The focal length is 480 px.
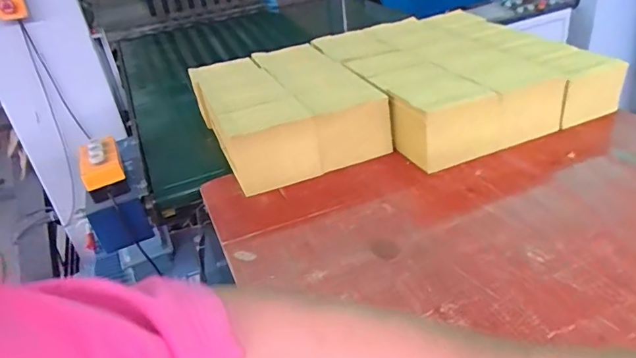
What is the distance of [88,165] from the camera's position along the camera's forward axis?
0.889 meters

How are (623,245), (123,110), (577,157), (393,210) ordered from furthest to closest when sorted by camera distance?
(123,110) → (577,157) → (393,210) → (623,245)

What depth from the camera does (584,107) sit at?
1.005 m

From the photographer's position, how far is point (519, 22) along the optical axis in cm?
227.5

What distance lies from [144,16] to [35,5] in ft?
2.403

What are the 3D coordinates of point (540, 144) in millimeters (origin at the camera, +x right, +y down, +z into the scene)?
(449, -70, 972)

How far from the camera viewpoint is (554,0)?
2.319 m

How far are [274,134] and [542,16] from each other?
6.255 ft

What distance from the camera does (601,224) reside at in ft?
2.370

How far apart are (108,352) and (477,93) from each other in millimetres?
908

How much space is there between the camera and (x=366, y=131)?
962mm

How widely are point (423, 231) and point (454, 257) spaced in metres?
0.073

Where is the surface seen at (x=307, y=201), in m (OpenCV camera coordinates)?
(-0.019, 0.040, 0.872)

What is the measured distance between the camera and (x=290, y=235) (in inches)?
31.41

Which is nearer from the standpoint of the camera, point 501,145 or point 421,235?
point 421,235

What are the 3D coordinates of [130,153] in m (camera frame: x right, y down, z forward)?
(-0.413, -0.056, 1.056)

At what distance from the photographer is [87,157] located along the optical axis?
2.980 feet

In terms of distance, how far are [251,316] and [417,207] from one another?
58.7 centimetres

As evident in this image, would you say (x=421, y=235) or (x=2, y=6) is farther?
(x=2, y=6)

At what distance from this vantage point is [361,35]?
1283mm

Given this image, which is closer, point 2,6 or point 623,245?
point 623,245

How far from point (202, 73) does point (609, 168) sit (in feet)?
2.982

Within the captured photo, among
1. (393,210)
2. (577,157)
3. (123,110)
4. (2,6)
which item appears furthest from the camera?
(123,110)
